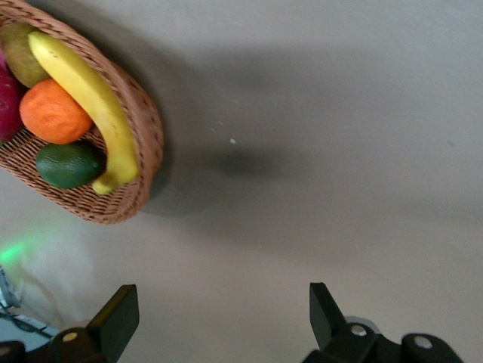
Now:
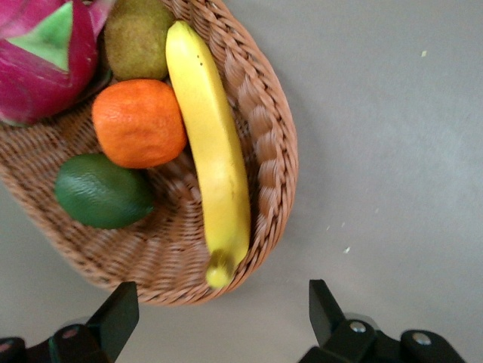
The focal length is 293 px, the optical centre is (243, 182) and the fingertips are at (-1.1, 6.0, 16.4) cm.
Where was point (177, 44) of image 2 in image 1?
[37, 50]
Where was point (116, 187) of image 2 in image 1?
[65, 158]
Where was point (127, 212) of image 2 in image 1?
[83, 172]
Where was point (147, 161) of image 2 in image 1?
[69, 134]
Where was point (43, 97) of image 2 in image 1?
out of view
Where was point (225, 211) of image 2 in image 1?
[113, 147]
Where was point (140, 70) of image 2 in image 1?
[34, 78]
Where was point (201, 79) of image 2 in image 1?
[62, 66]
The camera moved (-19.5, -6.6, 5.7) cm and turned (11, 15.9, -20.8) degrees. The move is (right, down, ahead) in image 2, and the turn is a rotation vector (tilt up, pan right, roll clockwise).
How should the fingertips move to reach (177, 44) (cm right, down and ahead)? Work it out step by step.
Same point in image 1: (37, 50)
Lens distortion: small
Corrected for the turn = (37, 50) rotated by (-11, -15.9, 20.8) degrees = (-17, 3)
Shift in x = -17 - 177 = -194 px
Pixels from centre = -17 - 243 = -260 px
Depth = (focal length × move right - pixels from centre × move ahead) / shift = (293 × (-19.5) - (-260) × 5.7) / (-194) = (-5713.5 - (-1482)) / (-194) = -4231.5 / (-194) = 21.8 cm
Right of the camera = (x - centre x) × depth / focal length = (177 - 243) × 21.8 / 293 = -4.9 cm
Down from the camera = (y - centre y) × depth / focal length = (44 - 182) × 21.8 / 293 = -10.3 cm
From the fingertips = (right, down, depth) - fingertips = (-4.9, -10.3, 21.8) - (-1.1, 6.0, 16.4) = (-3.8, -16.3, 5.4) cm
Between the fingers? no
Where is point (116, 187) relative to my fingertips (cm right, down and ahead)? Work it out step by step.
Same point in image 1: (65, 158)
Lens distortion: small
Corrected for the turn = (65, 158) rotated by (-11, -15.9, 20.8) degrees = (-49, 122)
Shift in x = -49 - 116 = -165 px
Pixels from centre = -49 - 243 = -292 px
Depth = (focal length × move right - pixels from centre × move ahead) / shift = (293 × (-19.5) - (-292) × 5.7) / (-165) = (-5713.5 - (-1664.4)) / (-165) = -4049.1 / (-165) = 24.5 cm
Right of the camera = (x - centre x) × depth / focal length = (116 - 243) × 24.5 / 293 = -10.6 cm
Down from the camera = (y - centre y) × depth / focal length = (187 - 182) × 24.5 / 293 = 0.4 cm
From the fingertips = (right, down, depth) - fingertips = (-10.6, 0.4, 24.5) - (-1.1, 6.0, 16.4) = (-9.5, -5.6, 8.1) cm
Between the fingers? no
